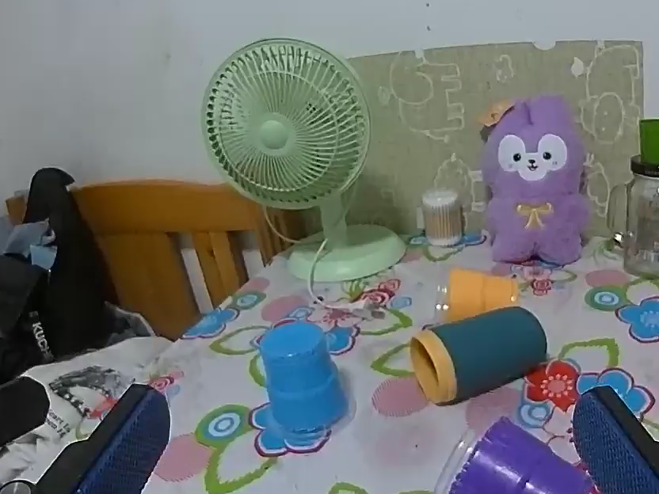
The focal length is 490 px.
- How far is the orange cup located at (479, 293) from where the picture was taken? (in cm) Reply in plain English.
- Roughly 45.9 cm from the viewpoint.
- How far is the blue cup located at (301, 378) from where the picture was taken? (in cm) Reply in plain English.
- Roughly 36.5 cm from the viewpoint.
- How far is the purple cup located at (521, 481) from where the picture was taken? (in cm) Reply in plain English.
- Roughly 24.4 cm from the viewpoint.
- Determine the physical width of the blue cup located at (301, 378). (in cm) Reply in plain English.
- About 5.7 cm across.
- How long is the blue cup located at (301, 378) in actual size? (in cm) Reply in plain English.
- It's 9.2 cm long.
